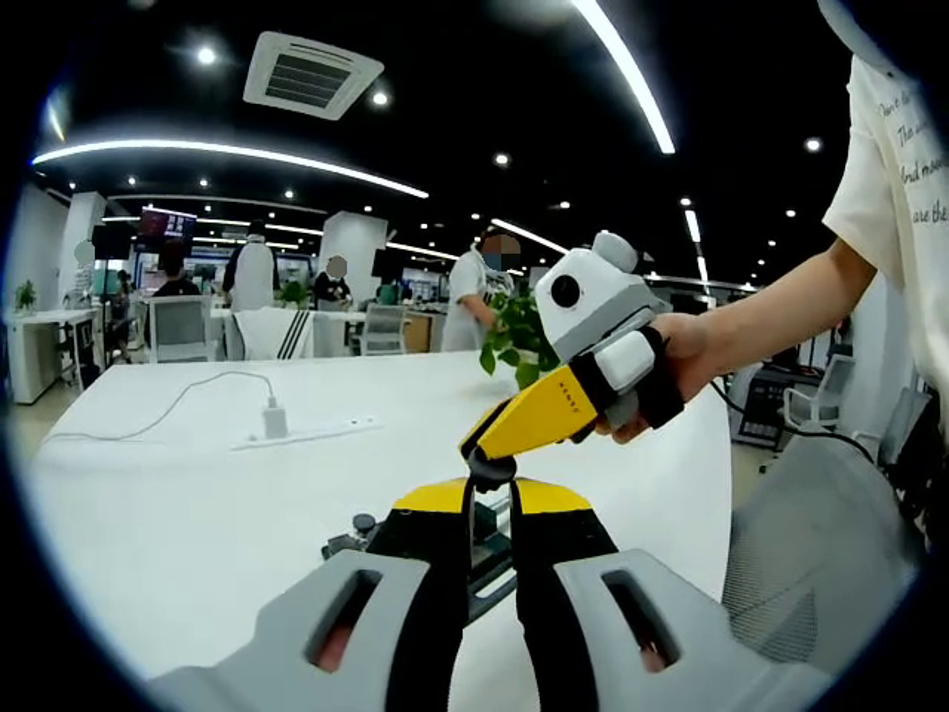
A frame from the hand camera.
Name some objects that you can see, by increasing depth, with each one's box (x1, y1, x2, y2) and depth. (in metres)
white charger plug: [262, 396, 289, 441], 0.401 m
white power strip: [231, 415, 383, 451], 0.501 m
green potted plant: [479, 294, 559, 390], 0.798 m
gray mesh office chair: [359, 304, 406, 356], 3.193 m

